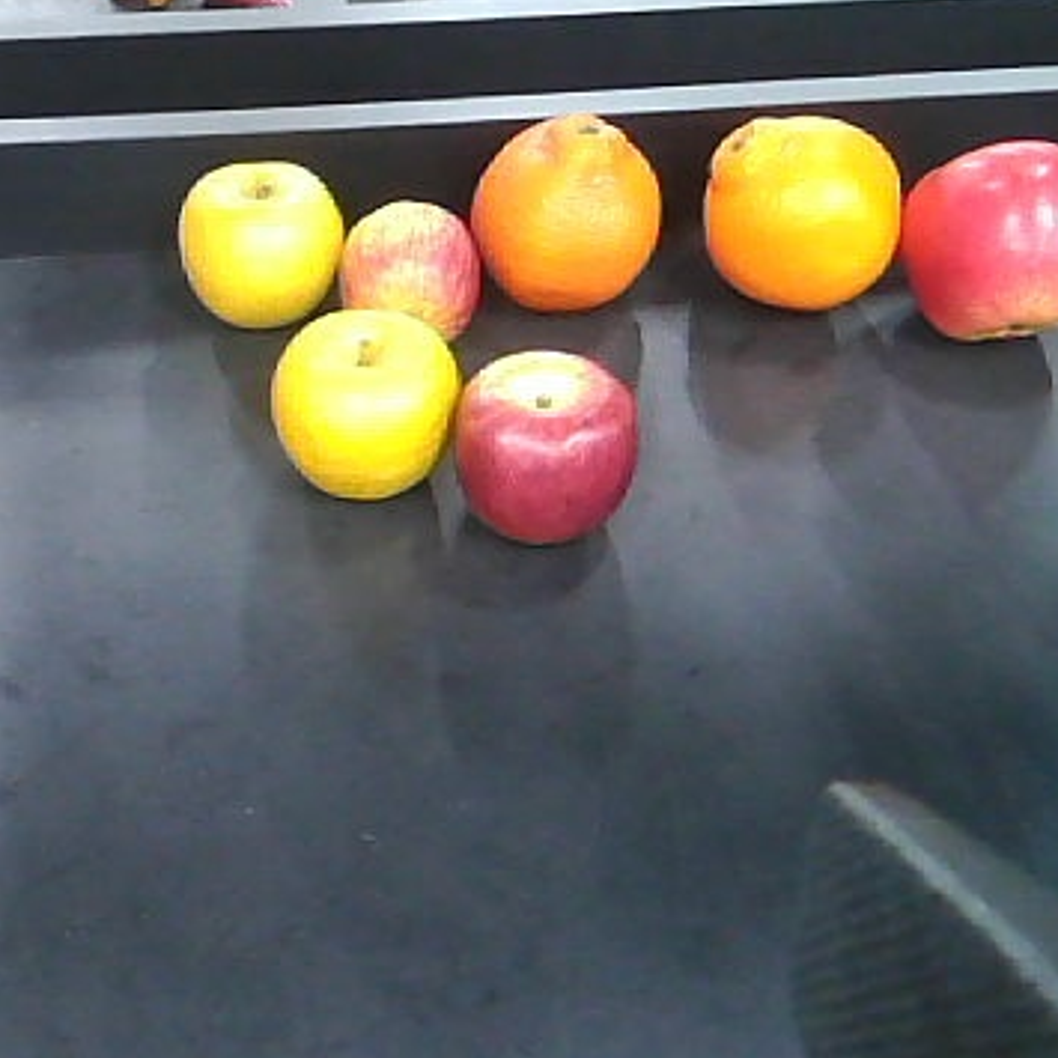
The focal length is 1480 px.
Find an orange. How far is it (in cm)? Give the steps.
Pixel: (564, 213)
Opposite edges: (498, 283), (635, 146)
Size in the image = sqrt((635 - 498)^2 + (283 - 146)^2) = 194 px
Physical size ≈ 9.0 cm
Distance from the camera = focal length * physical size / size in the image = 1480 * 9.0 / 194 = 68.7 cm
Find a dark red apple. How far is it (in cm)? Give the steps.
Pixel: (1008, 233)
Opposite edges: (1010, 141), (1010, 335)
Size in the image = 335 - 141 = 194 px
Physical size ≈ 8.8 cm
Distance from the camera = focal length * physical size / size in the image = 1480 * 8.8 / 194 = 67.1 cm
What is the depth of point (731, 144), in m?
0.711
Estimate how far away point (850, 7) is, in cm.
83.4
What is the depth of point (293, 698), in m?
0.570
